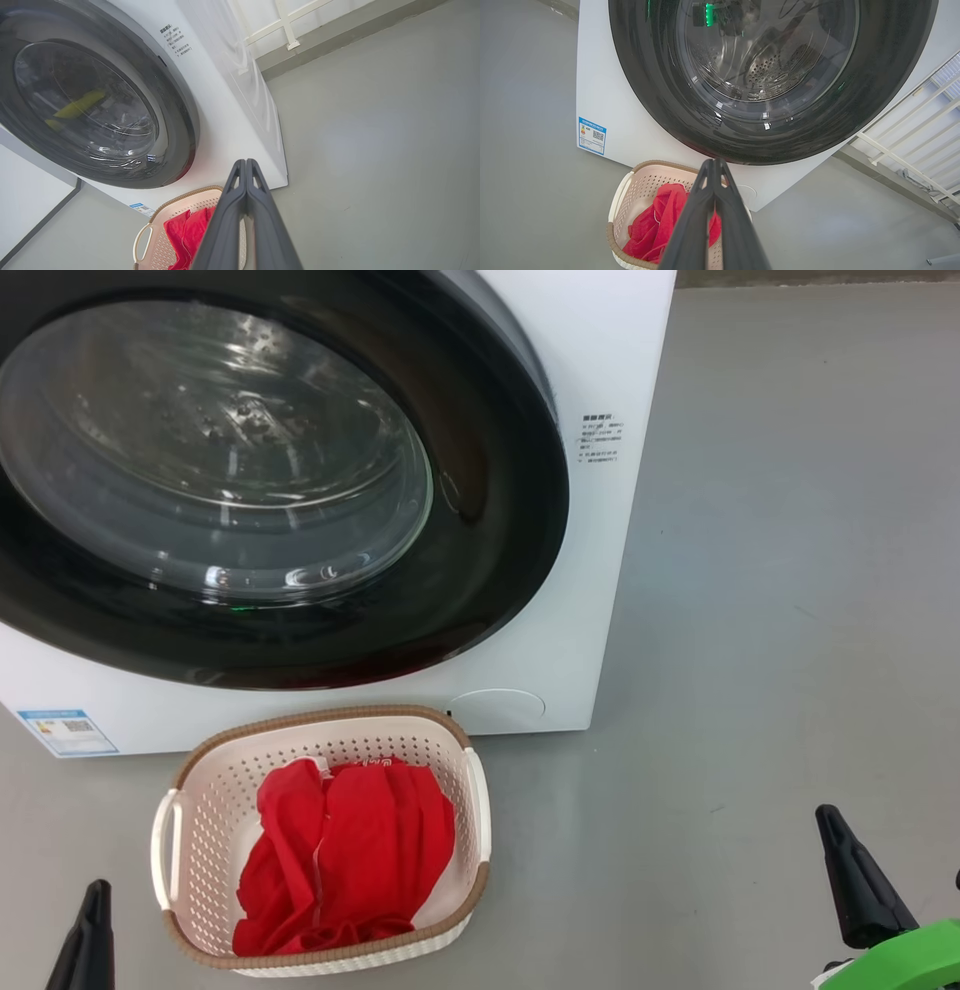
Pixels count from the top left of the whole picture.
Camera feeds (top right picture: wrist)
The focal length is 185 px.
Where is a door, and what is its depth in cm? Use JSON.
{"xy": [874, 93], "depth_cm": 29.8}
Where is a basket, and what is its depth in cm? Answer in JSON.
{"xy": [622, 195], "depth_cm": 34.4}
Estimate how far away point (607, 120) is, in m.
0.413
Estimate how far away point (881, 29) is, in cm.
25.5
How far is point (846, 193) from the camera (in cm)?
102.7
